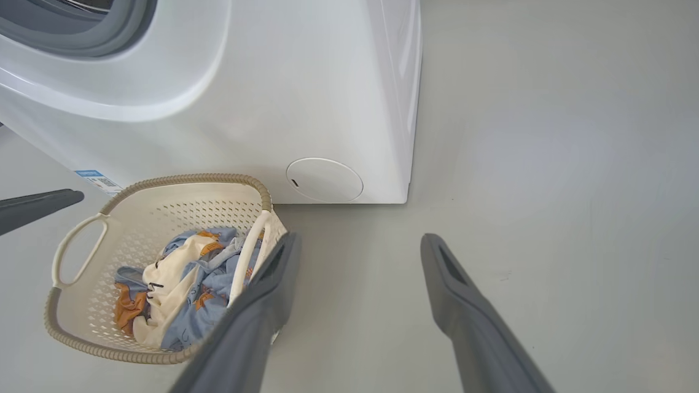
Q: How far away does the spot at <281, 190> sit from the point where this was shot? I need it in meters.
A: Around 0.444 m.
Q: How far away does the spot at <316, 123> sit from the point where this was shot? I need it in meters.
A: Around 0.315 m.
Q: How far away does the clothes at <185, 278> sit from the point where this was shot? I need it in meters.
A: Around 0.399 m.
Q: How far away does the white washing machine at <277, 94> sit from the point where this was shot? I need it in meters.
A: Around 0.290 m.
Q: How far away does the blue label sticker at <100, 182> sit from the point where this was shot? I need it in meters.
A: Around 0.541 m.
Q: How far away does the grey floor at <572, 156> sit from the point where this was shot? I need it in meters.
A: Around 0.411 m.
